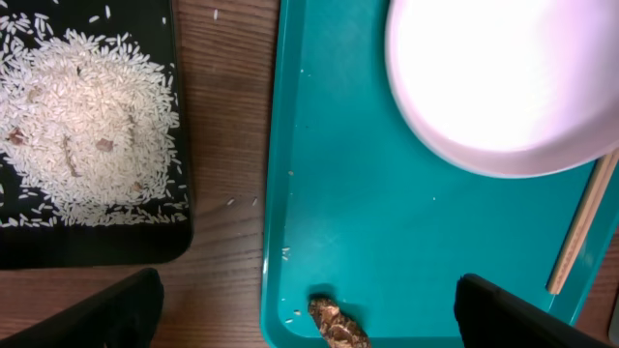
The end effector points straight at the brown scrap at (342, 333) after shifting 1.1 inches right and 6.5 inches down.
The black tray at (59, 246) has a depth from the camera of 8.9 inches.
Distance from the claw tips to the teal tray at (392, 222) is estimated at 7.1 inches.
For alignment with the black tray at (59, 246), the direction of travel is left.
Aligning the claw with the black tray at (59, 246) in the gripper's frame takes 7.2 inches left and 2.9 inches down.
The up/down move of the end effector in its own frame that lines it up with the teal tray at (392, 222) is 3.1 inches down.
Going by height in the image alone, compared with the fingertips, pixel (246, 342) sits lower.
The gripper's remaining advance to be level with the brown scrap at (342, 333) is 4.2 inches.
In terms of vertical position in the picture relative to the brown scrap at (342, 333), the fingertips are further up.
